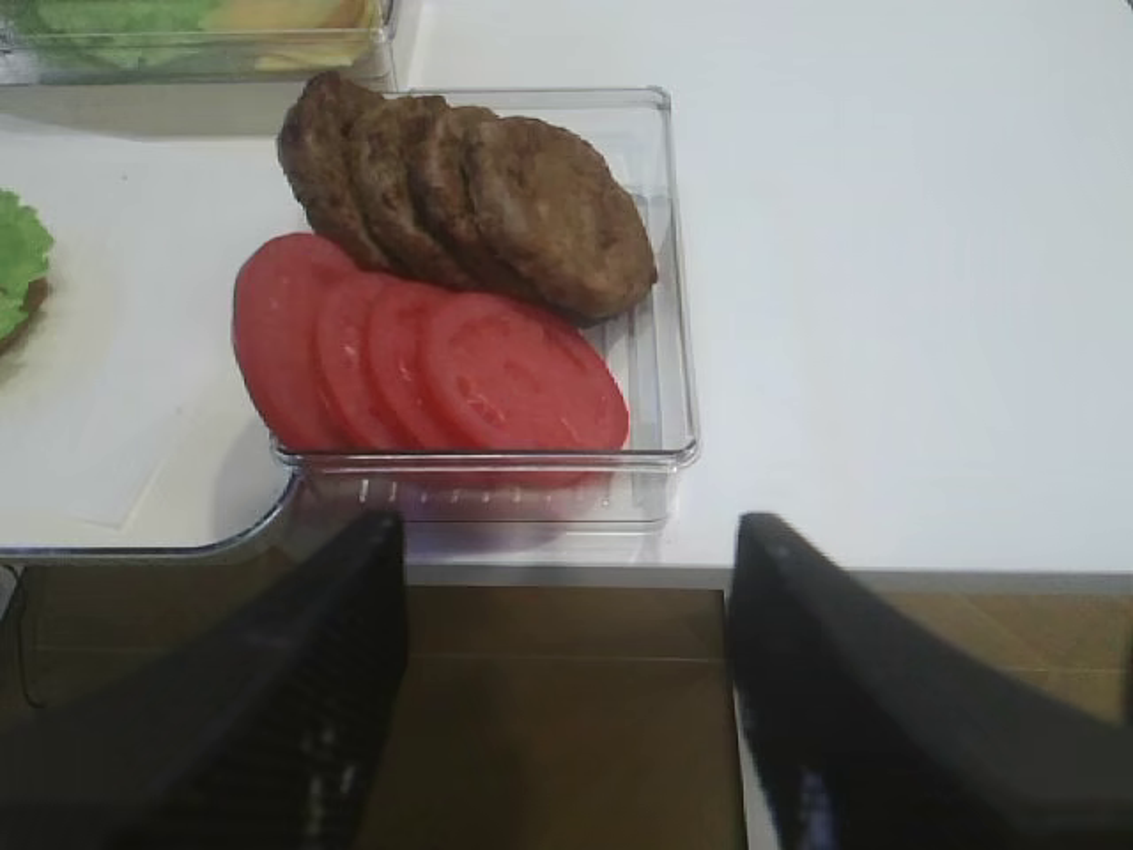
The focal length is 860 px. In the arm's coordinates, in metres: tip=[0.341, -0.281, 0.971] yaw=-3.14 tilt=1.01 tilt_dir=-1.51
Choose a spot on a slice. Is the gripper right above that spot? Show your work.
Slice: at (285, 278)
Going straight down, the gripper lands at: (614, 804)
Gap right in the image ~ -0.098 m
Gap up in the image ~ 0.139 m
Image right, in the arm's axes = (cos(yaw), sin(yaw)) = (cos(-3.14), sin(-3.14)) = (-1.000, -0.002)
Image up, in the arm's axes = (-sin(yaw), cos(yaw)) = (0.002, -1.000)
Move = gap right * image right + gap up * image up = -0.098 * (-1.000, -0.002) + 0.139 * (0.002, -1.000) = (0.098, -0.139) m
Goal = tip + move = (0.341, -0.281) + (0.098, -0.139) = (0.439, -0.420) m
Length of the move = sqrt(0.098**2 + (-0.139)**2) = 0.170 m
Lined up (within 0.02 m)? 0.170 >= 0.02, so no
